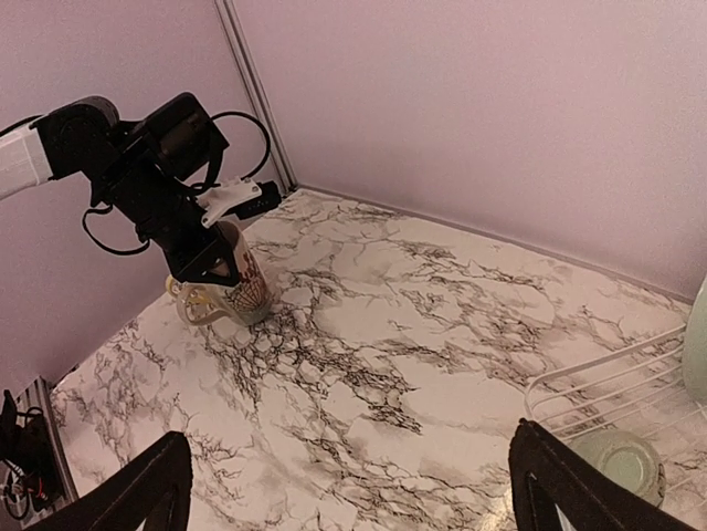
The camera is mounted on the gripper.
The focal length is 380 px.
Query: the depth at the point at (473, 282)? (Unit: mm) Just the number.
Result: 507
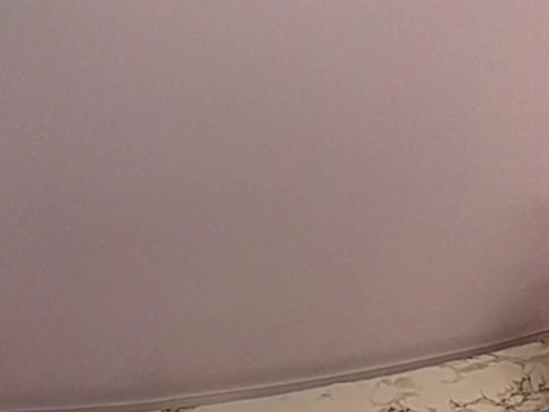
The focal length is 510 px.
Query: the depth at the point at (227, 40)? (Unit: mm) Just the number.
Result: 452
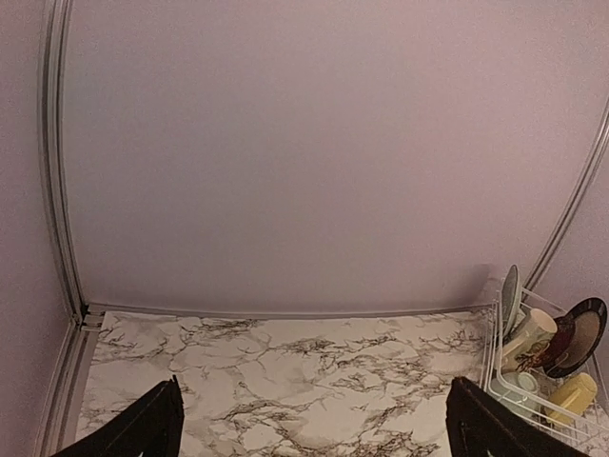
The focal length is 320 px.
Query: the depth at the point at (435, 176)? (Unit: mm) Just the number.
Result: 566
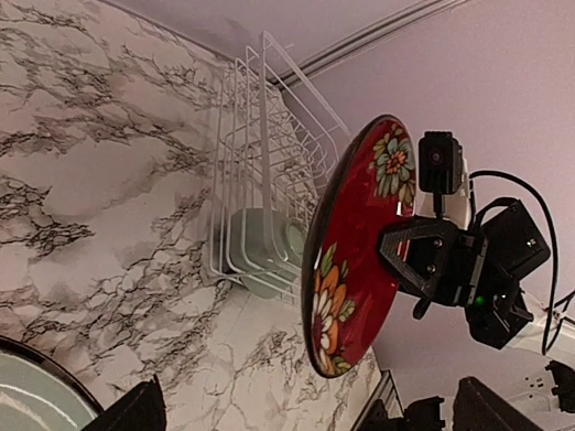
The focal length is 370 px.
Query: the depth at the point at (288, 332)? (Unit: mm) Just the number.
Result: 514
